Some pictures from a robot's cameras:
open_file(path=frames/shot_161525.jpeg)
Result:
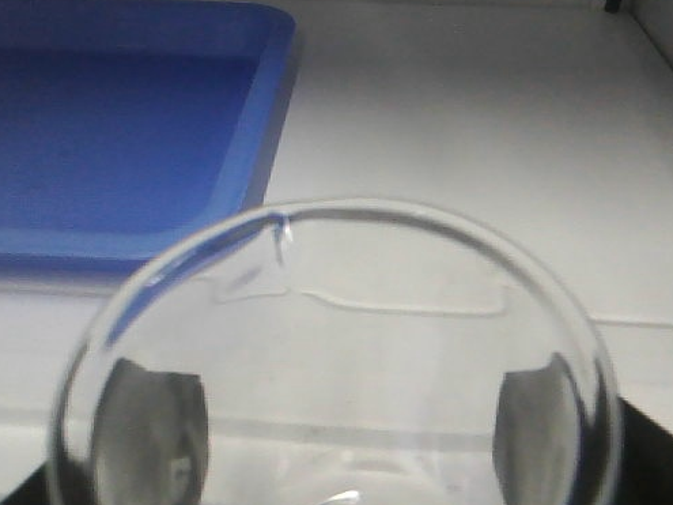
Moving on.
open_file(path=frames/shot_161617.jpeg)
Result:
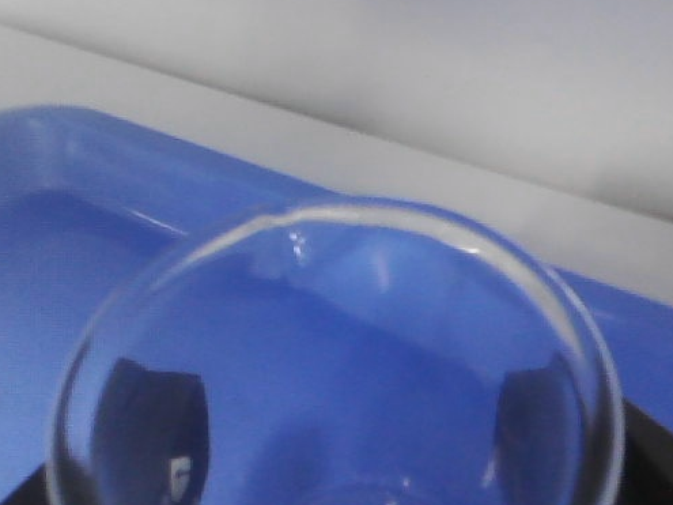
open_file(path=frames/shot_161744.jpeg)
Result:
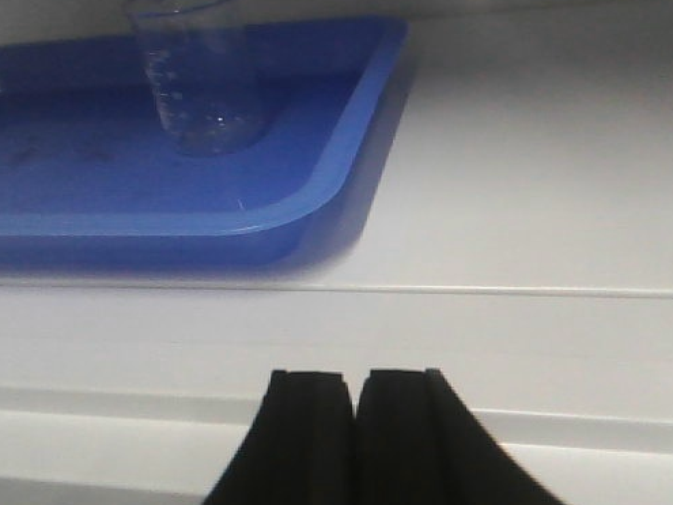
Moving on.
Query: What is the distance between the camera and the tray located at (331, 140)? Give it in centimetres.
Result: Approximately 26.8 cm.
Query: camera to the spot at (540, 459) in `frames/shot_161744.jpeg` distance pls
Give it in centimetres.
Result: It's about 16.6 cm away.
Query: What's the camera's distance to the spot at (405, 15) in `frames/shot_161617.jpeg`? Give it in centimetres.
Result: About 30.2 cm.
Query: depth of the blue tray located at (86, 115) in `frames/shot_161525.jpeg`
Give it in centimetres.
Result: 39.0 cm from the camera.
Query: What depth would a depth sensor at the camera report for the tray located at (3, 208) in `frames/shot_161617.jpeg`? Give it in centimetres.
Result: Roughly 29.1 cm.
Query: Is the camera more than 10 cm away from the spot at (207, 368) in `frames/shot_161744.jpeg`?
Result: yep
